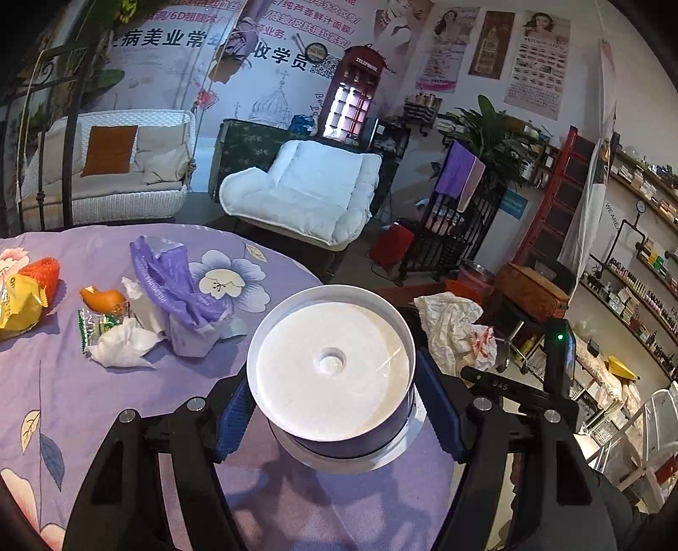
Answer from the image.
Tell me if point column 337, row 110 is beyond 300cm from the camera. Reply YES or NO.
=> NO
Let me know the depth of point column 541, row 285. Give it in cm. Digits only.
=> 121.7
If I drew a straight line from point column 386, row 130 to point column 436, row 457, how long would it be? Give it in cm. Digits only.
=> 302.0
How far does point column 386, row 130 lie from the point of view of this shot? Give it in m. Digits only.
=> 2.518
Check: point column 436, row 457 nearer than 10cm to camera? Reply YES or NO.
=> NO
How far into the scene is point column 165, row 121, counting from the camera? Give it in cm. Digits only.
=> 113.2
